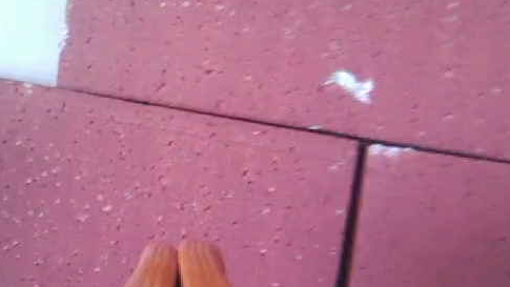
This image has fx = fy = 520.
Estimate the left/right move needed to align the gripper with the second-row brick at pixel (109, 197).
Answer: 0.028 m to the left
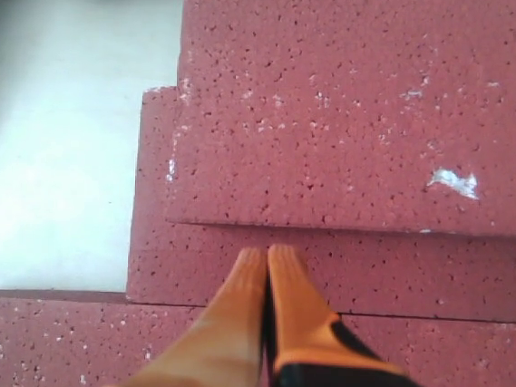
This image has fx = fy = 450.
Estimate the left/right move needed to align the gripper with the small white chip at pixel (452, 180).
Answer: 0.071 m to the right
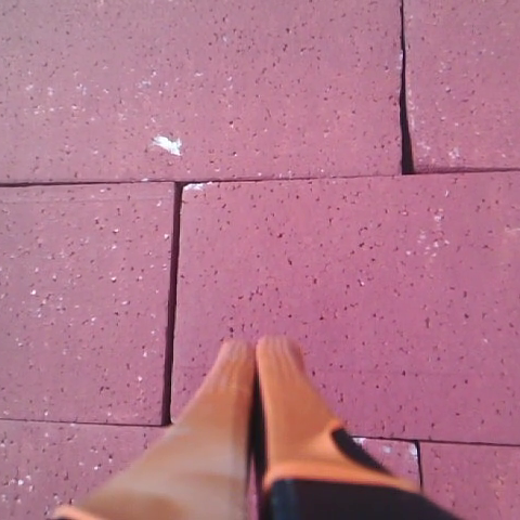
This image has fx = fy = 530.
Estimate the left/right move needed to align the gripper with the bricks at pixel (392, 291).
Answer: 0.062 m to the right
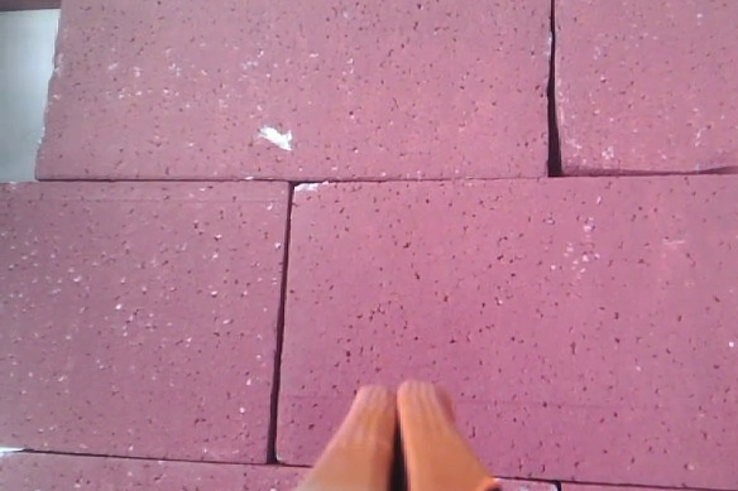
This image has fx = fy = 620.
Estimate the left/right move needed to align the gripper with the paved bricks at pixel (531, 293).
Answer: 0.053 m to the right
